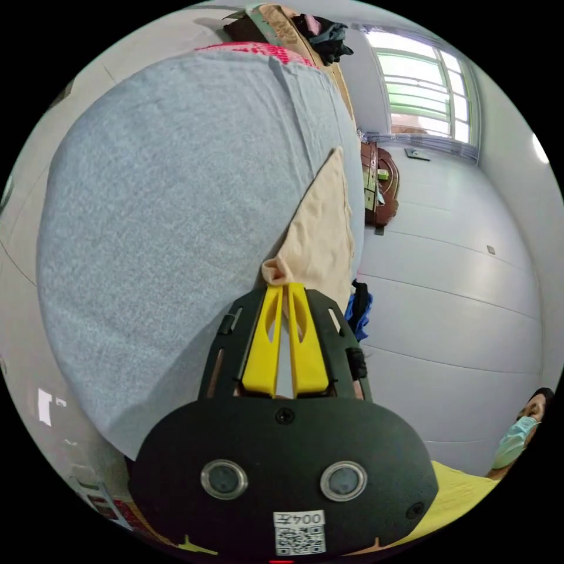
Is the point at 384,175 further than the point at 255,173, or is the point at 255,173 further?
the point at 384,175

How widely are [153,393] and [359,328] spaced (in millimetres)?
1195

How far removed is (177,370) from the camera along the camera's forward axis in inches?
5.21

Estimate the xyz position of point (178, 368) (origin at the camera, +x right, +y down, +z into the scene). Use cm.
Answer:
(-10.6, 8.0, 13.3)

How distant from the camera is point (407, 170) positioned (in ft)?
7.287

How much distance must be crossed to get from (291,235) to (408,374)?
1771 millimetres

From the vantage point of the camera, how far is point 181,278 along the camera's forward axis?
0.127 m

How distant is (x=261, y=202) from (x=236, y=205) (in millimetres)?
44

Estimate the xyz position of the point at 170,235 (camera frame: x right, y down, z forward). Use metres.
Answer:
(-0.092, -0.042, 0.110)

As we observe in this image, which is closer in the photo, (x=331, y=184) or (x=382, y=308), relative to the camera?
(x=331, y=184)

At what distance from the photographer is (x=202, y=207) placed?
0.129 metres

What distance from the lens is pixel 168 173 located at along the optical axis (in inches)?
3.56

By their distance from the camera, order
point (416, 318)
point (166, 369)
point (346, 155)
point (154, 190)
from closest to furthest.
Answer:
1. point (154, 190)
2. point (166, 369)
3. point (346, 155)
4. point (416, 318)

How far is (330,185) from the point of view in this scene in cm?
36.1

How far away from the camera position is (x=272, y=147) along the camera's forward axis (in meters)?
0.183

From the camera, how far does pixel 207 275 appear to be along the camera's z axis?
152 mm

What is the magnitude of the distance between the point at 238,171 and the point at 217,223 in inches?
2.53

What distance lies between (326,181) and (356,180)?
2.072ft

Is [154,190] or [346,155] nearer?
[154,190]

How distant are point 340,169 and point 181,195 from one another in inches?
18.84

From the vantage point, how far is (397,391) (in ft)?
3.867

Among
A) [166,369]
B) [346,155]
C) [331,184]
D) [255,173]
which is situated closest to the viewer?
[166,369]

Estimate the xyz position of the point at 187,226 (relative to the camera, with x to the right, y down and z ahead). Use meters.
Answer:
(-0.083, -0.052, 0.121)
